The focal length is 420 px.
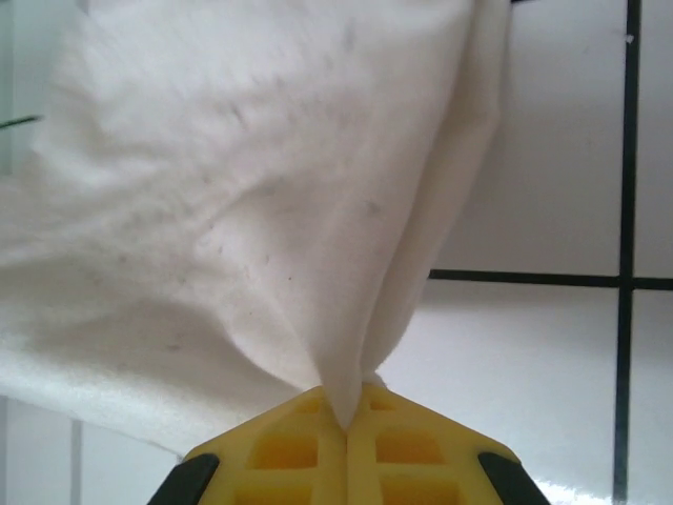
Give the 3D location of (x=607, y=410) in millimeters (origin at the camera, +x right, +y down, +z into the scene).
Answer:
(87, 49, 132)

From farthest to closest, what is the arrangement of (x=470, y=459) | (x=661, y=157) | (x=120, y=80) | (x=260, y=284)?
(x=120, y=80), (x=260, y=284), (x=661, y=157), (x=470, y=459)

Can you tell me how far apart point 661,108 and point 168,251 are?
20.1cm

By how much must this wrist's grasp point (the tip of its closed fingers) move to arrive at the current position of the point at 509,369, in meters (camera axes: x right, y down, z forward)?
(0.059, 0.005, 0.053)

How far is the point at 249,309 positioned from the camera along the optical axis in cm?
16.7

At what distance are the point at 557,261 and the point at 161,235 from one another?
174 mm

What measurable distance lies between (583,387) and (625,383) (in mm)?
12

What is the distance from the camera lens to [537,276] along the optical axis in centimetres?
14.3

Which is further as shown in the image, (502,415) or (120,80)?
(120,80)

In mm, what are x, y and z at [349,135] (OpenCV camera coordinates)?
(5, -48, 164)

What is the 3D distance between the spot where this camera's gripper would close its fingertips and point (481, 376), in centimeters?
7.7

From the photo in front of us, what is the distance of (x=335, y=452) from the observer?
0.063m

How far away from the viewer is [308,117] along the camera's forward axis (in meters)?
0.173

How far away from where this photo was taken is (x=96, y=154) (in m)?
0.232

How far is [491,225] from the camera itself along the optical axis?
0.151 m

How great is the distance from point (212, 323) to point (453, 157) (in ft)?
0.380

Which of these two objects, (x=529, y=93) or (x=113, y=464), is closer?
(x=529, y=93)

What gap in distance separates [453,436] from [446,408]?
96mm

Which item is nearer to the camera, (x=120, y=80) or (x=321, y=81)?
(x=321, y=81)

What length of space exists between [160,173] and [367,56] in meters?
0.117

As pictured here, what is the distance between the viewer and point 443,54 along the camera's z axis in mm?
147

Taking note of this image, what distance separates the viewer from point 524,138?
5.74 inches

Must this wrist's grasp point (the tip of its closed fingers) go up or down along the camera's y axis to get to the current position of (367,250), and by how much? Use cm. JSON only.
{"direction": "up", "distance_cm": 3.6}

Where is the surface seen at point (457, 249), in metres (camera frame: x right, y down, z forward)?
(0.046, -0.003, 0.156)

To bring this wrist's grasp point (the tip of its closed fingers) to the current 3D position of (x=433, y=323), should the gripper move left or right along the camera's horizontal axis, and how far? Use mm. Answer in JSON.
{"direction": "right", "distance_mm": 35}

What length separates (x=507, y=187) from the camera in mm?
148

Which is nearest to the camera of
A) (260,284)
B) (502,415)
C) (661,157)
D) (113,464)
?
(661,157)
